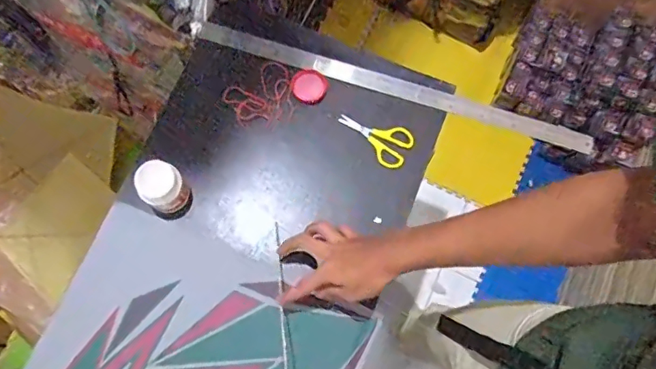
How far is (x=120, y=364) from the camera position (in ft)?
2.209

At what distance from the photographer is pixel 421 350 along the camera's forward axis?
136.2 cm

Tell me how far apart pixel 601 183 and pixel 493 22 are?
1211 mm

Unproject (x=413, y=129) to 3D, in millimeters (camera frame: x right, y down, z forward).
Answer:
(129, -83, 763)

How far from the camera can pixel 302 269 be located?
2.331 ft

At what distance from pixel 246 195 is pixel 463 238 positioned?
33.9 centimetres

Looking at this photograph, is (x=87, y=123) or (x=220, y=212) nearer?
(x=220, y=212)

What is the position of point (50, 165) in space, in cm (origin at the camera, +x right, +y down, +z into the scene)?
(-80.2, -5.6, 146.1)

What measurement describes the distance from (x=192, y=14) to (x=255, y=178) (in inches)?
11.33

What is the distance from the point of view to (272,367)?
26.77 inches

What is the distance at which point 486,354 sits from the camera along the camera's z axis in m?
0.544

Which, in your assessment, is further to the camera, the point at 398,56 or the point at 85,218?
the point at 398,56

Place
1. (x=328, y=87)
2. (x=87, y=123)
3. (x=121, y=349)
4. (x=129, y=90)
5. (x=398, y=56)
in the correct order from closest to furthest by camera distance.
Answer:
(x=121, y=349), (x=328, y=87), (x=129, y=90), (x=87, y=123), (x=398, y=56)

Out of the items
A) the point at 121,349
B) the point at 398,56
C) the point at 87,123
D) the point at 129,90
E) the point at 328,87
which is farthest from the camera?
the point at 398,56

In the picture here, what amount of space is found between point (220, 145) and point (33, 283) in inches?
38.41

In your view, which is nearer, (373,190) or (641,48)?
(373,190)

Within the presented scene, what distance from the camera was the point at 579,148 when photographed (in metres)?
0.776

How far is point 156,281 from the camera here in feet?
2.297

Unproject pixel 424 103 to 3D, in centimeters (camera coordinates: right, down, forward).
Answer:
(14.8, -12.4, 77.8)

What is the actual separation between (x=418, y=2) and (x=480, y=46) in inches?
9.99

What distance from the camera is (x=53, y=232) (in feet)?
4.935

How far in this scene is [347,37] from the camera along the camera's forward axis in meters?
1.824

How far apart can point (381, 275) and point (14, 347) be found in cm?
118.5
